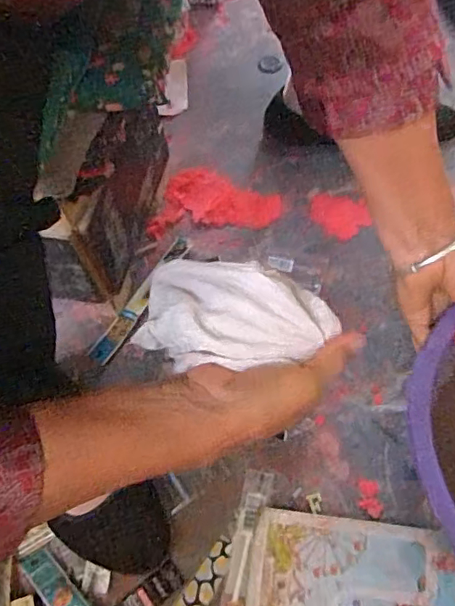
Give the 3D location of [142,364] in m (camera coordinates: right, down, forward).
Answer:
(-0.089, 0.065, 0.537)

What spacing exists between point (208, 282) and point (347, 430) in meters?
0.246

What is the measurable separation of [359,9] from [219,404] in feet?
0.754

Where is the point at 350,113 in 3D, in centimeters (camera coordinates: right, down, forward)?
(7.6, -11.7, 32.8)

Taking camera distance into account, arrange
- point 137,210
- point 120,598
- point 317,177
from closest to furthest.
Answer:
point 120,598
point 137,210
point 317,177

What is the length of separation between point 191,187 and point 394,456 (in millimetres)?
382

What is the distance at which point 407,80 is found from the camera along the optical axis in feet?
1.020

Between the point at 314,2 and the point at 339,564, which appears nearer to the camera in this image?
the point at 314,2

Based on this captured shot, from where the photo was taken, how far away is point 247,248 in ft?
1.916

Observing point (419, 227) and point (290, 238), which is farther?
point (290, 238)

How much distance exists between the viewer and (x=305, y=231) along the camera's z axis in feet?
1.938

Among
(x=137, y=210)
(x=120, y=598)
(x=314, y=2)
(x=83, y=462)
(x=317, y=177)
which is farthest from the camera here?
(x=317, y=177)

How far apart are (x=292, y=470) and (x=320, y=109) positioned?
30.7cm

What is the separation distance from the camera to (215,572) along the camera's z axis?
1.412 ft

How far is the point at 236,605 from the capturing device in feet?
1.369

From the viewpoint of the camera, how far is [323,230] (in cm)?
59.1

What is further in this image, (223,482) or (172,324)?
(223,482)

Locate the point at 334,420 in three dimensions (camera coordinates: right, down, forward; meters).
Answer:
(0.102, 0.113, 0.492)

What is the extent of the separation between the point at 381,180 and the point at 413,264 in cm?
6.6

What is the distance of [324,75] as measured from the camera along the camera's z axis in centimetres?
31.6

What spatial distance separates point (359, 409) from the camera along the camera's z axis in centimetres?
49.6

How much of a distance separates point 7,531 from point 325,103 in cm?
29.7

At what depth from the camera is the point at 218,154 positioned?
667mm
